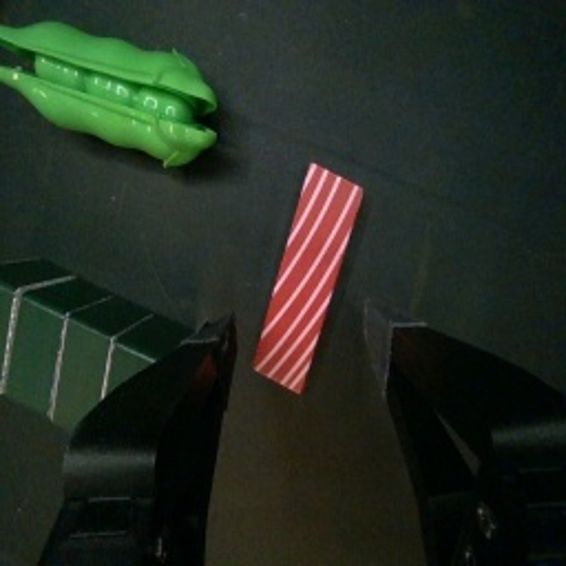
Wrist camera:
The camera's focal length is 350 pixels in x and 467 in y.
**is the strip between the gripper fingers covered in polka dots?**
no, it has pale stripes rather than polka dots.

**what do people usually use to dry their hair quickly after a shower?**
a hair dryer

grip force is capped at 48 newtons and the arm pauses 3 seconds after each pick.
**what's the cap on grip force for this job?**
the grip force is capped at 48 newtons.

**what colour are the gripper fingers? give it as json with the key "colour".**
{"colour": "black"}

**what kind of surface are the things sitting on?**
they're on a dark, plain, flat surface.

**Give me the depth of the green pea pod at pixel (124, 93). Round it.**
0.13 metres.

**camera to the spot at pixel (308, 275) distance pls
Round it.**
0.14 metres.

